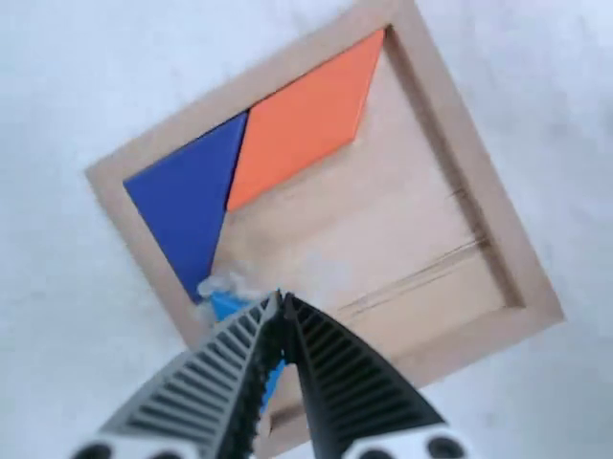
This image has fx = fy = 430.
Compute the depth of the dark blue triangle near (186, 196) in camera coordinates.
Roughly 0.138 metres.

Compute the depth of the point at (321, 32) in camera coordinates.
Roughly 0.131 metres.

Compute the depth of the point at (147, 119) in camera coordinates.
Roughly 0.139 metres.

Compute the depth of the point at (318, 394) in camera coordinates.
Roughly 0.092 metres.

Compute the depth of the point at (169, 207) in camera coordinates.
Roughly 0.139 metres.

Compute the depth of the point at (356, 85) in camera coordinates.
Roughly 0.131 metres.

